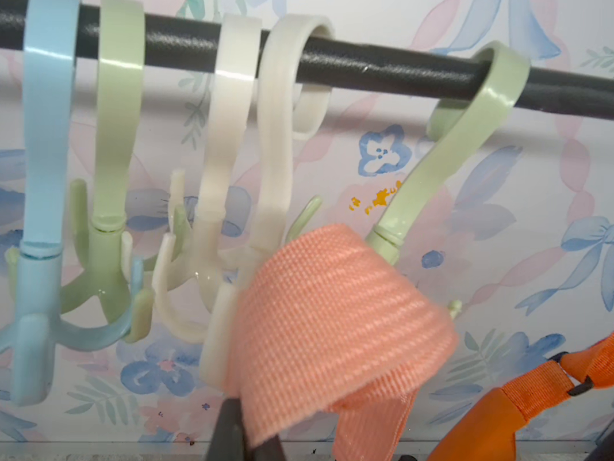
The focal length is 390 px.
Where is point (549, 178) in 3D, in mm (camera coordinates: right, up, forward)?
(282, 61, 509)

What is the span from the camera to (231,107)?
0.399ft

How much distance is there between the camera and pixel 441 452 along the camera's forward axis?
35.6 centimetres

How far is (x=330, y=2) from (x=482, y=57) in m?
0.24

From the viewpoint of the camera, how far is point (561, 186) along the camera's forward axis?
518 mm

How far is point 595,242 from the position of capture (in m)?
0.58

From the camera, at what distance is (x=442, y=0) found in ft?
1.22

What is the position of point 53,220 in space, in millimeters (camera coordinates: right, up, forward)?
(-87, 3, 120)

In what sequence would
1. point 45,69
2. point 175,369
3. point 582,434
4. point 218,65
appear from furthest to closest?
1. point 582,434
2. point 175,369
3. point 218,65
4. point 45,69

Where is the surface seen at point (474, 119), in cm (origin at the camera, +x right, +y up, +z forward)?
(5.7, 3.7, 14.5)

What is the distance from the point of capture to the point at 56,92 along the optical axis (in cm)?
10.0

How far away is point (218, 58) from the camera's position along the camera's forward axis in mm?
116

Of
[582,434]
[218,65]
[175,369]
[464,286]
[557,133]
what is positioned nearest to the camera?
[218,65]

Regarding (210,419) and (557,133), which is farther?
(210,419)

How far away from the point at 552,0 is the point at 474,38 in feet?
0.25

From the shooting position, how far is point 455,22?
1.263 feet

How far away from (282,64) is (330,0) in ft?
0.89

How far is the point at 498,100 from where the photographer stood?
143 mm

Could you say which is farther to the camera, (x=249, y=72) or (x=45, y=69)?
(x=249, y=72)

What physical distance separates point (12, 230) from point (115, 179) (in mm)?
347

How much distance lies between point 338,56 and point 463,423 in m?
0.32

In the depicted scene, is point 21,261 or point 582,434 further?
point 582,434

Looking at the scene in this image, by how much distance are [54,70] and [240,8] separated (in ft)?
0.89
